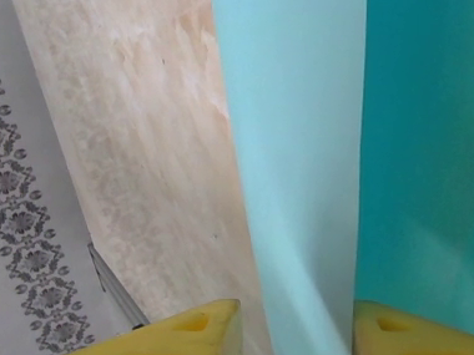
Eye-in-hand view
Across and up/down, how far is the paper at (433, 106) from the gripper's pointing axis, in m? 0.027 metres right; 0.037 metres up
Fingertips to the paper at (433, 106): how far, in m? Around 0.050 metres
